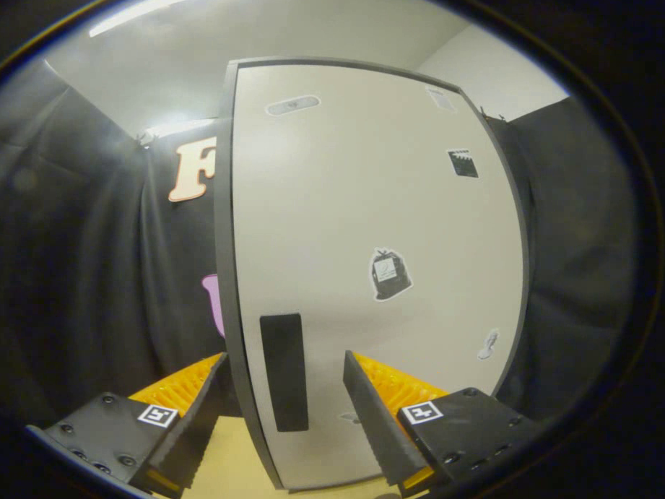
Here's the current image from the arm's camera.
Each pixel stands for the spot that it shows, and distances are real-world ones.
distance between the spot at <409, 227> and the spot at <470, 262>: 8.6 cm
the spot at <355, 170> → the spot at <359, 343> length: 17.7 cm
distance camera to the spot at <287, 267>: 18.7 cm
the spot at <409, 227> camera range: 21.1 cm
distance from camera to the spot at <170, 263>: 66.2 cm
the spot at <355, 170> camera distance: 20.7 cm
